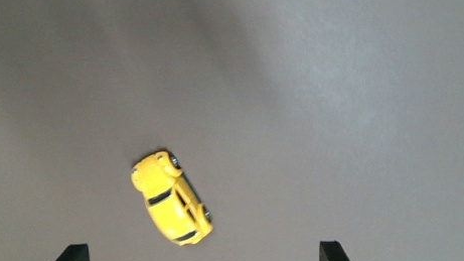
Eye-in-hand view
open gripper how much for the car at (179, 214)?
51 mm
